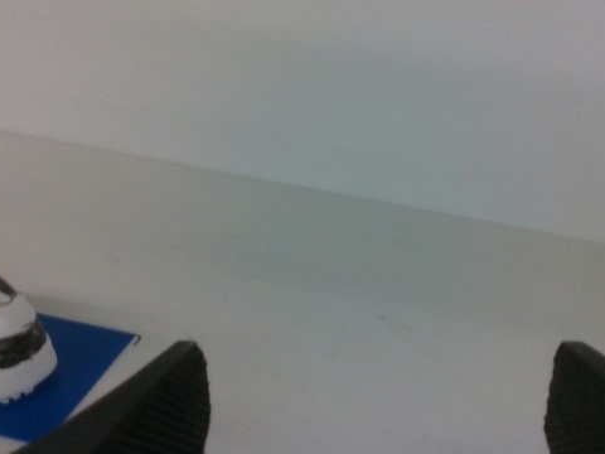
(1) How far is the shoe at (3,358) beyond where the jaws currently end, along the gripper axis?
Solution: Depth-wise, along the approach, the shoe at (3,358) lies in front of the fingers by 6.9 inches.
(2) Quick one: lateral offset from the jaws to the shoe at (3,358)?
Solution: Measured sideways from the fingers, the position of the shoe at (3,358) is 8.0 inches left.
